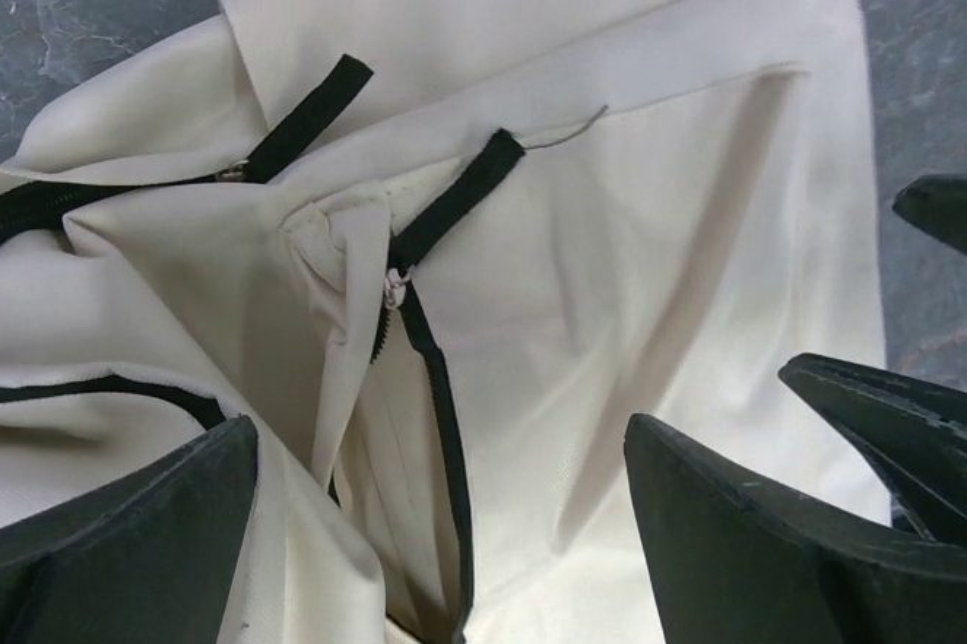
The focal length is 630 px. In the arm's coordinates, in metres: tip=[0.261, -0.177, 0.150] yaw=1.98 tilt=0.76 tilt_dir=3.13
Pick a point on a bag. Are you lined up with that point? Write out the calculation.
Bag: at (514, 247)
Spot straight below the gripper: (387, 385)
Gap right in the image ≈ 0.038 m
Gap up in the image ≈ 0.041 m
Image right, in the arm's axes = (cos(yaw), sin(yaw)) = (cos(1.98), sin(1.98)) = (-0.398, 0.917)
Image up, in the arm's axes = (-sin(yaw), cos(yaw)) = (-0.917, -0.398)
Move = gap right · image right + gap up · image up = 0.038 · (-0.398, 0.917) + 0.041 · (-0.917, -0.398) = (-0.053, 0.019) m
Target = tip + move = (0.261, -0.177) + (-0.053, 0.019) = (0.208, -0.158) m
Distance to move = √((-0.053)² + 0.019²) = 0.056 m
Lined up (within 0.02 m)? 0.056 ≥ 0.02, so no
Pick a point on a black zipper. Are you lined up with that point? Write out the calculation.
Black zipper: at (32, 208)
Spot straight below the gripper: (387, 385)
Gap right in the image ≈ -0.094 m
Gap up in the image ≈ 0.054 m
Image right, in the arm's axes = (cos(yaw), sin(yaw)) = (cos(1.98), sin(1.98)) = (-0.398, 0.917)
Image up, in the arm's axes = (-sin(yaw), cos(yaw)) = (-0.917, -0.398)
Move = gap right · image right + gap up · image up = -0.094 · (-0.398, 0.917) + 0.054 · (-0.917, -0.398) = (-0.012, -0.108) m
Target = tip + move = (0.261, -0.177) + (-0.012, -0.108) = (0.249, -0.285) m
Distance to move = √((-0.012)² + (-0.108)²) = 0.109 m
Lined up (within 0.02 m)? 0.109 ≥ 0.02, so no
